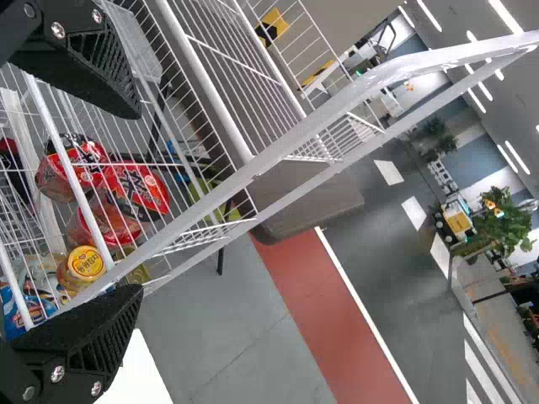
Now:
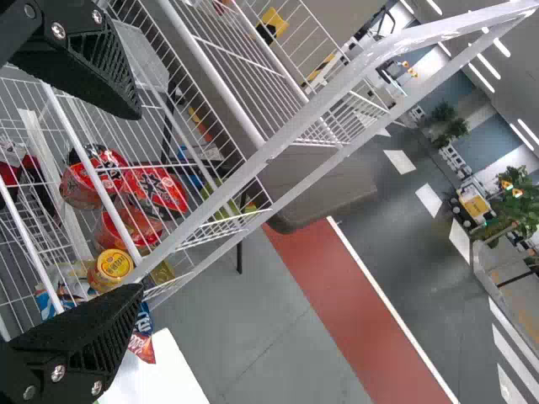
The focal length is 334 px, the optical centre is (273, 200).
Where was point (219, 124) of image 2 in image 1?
[209, 126]
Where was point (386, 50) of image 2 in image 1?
[388, 74]
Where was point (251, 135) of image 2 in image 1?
[239, 149]
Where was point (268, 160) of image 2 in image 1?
[254, 176]
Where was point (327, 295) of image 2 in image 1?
[306, 301]
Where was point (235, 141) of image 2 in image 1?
[224, 146]
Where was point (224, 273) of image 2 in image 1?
[203, 274]
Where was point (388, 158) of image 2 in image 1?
[378, 168]
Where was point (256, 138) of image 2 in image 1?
[244, 152]
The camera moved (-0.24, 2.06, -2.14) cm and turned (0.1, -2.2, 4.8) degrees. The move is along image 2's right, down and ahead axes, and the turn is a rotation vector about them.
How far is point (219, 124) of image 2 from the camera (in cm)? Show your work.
In image 1: (209, 126)
Lens distortion: small
Corrected for the turn = (209, 126) rotated by (-0.1, 2.2, -4.8) degrees = (216, 132)
Shift in y = 132 - 124 = 8 px, too small to triangulate
Depth ~ 70.9 cm
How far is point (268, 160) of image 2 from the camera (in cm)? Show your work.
In image 1: (254, 176)
Lens distortion: small
Corrected for the turn = (254, 176) rotated by (-0.1, 2.2, -4.8) degrees = (265, 178)
Shift in y = 178 - 160 = 18 px
Pixels from centre = 178 - 200 = -22 px
Depth = (focal length * move down - pixels from centre * move ahead) / shift = (334 * 2.06 - (-22) * (-2.14)) / 18 = (688.04 - 47.08) / 18 = 640.96 / 18 = 35.6 cm
